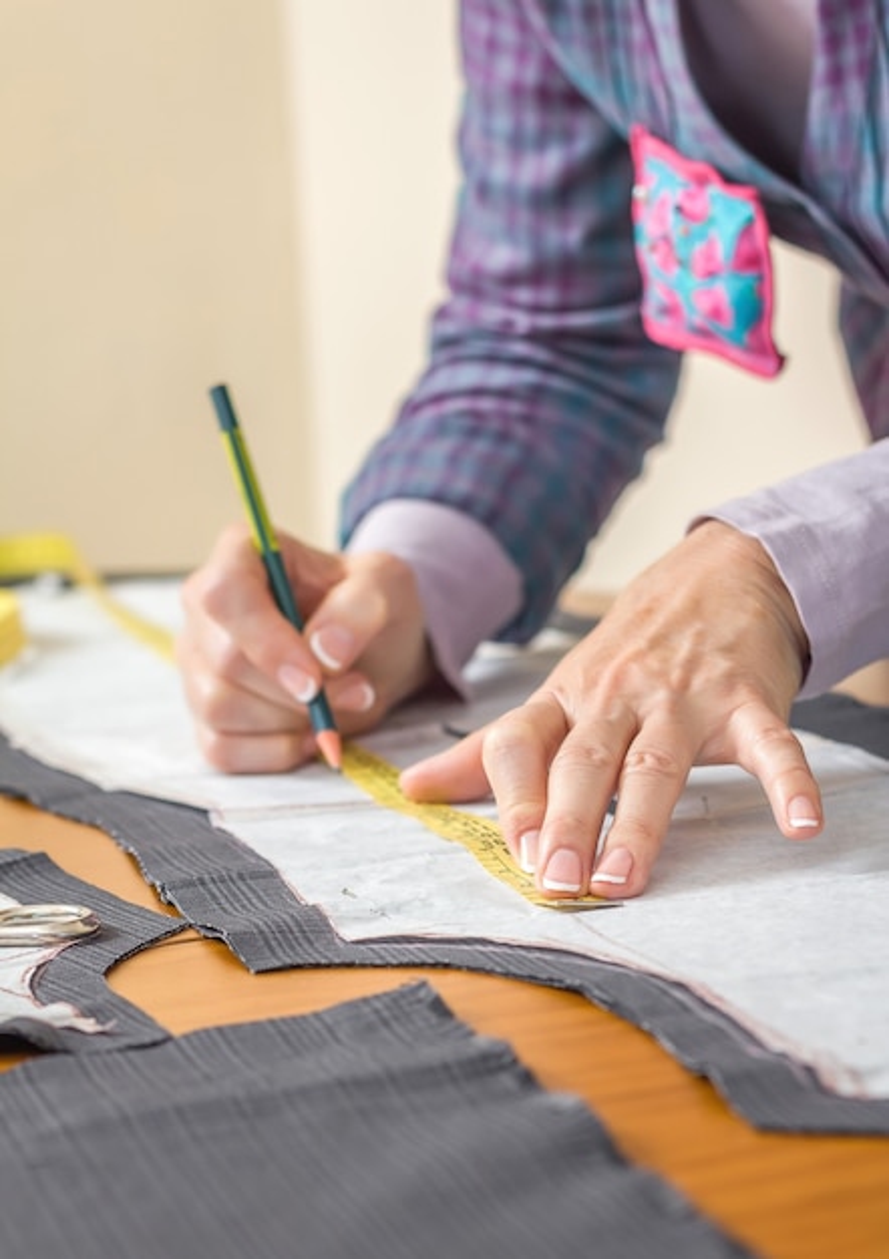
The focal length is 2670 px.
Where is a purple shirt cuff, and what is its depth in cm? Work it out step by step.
Pixel: (447, 574)
Edge pixels: (395, 499), (489, 636)
Size in the image = sqrt((489 - 395)^2 + (636 - 499)^2) = 166 px
Actual size ≈ 7.0 cm
Depth = focal length * actual size / size in the image = 2670 * 7.0 / 166 = 112.6 cm
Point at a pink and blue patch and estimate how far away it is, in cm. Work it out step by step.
Pixel: (702, 258)
Edge pixels: (642, 127), (759, 375)
Size in the image = sqrt((759 - 642)^2 + (375 - 127)^2) = 274 px
Actual size ≈ 11.3 cm
Depth = focal length * actual size / size in the image = 2670 * 11.3 / 274 = 110.1 cm
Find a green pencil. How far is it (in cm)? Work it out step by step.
Pixel: (270, 558)
Edge pixels: (218, 385), (338, 767)
Size in the image = sqrt((338 - 218)^2 + (767 - 385)^2) = 400 px
Actual size ≈ 15.3 cm
Depth = focal length * actual size / size in the image = 2670 * 15.3 / 400 = 102.1 cm
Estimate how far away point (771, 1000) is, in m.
0.72
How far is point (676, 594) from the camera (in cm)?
90.5
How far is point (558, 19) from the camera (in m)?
1.12
